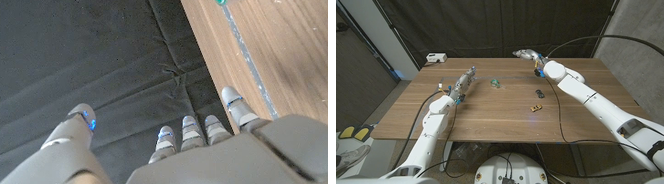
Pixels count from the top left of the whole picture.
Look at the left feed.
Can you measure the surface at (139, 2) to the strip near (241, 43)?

I get 19.3 inches.

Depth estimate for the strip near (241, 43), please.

Roughly 11.1 inches.

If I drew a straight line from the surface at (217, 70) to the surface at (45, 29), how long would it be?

23.7 inches or so.

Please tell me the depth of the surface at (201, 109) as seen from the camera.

Approximately 22.3 inches.

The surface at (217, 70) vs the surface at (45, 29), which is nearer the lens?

The surface at (217, 70), by the look of it.

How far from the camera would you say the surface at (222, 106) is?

22.1 inches.

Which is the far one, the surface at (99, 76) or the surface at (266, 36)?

It would be the surface at (99, 76).

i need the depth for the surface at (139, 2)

It's about 26.8 inches away.

